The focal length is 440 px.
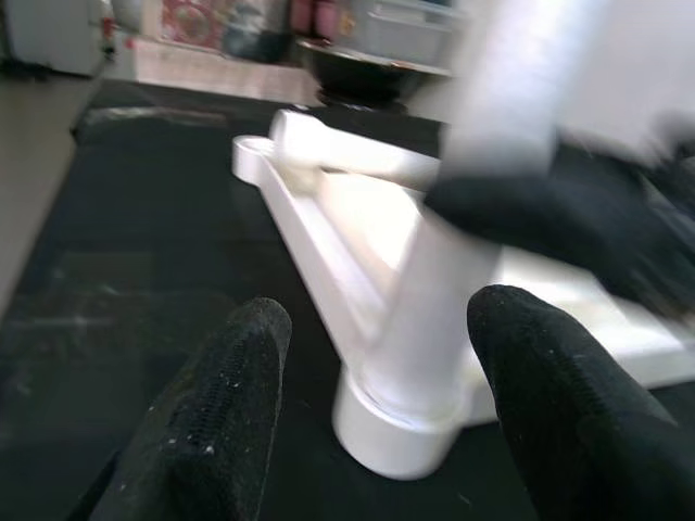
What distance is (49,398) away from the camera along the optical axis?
0.612 feet

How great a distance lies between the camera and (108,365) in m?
0.207

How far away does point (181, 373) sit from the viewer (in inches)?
2.79

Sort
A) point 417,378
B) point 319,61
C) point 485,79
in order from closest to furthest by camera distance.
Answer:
point 485,79 → point 417,378 → point 319,61

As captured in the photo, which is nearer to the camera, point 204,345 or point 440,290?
point 204,345

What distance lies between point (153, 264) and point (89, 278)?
0.120ft

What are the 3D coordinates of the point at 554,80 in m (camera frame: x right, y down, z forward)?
(0.056, -0.050, 0.116)

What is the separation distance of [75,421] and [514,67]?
20.5 centimetres

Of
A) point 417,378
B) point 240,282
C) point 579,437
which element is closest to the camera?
point 579,437

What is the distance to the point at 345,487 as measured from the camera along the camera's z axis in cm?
17.7

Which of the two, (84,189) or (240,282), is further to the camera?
(84,189)

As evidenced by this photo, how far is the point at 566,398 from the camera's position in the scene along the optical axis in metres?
0.064

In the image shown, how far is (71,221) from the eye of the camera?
305 millimetres

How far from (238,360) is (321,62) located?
2.998ft

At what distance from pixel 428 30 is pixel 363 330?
0.853 metres

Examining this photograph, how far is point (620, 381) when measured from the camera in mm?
63

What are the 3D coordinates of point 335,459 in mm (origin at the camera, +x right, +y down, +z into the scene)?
(-5, 82, 186)

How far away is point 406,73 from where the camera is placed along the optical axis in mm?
887

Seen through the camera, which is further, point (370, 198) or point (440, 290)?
point (370, 198)

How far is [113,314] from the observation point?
0.236 m

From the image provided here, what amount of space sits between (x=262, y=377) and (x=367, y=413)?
110mm

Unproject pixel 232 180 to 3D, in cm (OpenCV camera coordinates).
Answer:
(-10.6, -8.0, 40.9)
